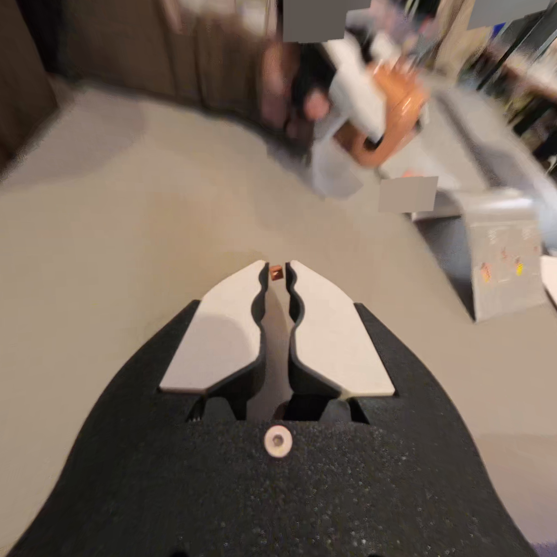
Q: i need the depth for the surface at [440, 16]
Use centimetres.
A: 121.8 centimetres or so.
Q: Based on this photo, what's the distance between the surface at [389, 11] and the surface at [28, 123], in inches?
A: I get 24.5 inches.
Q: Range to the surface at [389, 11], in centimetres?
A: 44.7 centimetres or so.
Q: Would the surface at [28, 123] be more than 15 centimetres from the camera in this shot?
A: yes
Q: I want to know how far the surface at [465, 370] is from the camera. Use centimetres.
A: The camera is 20.0 centimetres from the surface at [465, 370].
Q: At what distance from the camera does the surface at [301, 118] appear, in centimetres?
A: Depth: 25.0 centimetres.
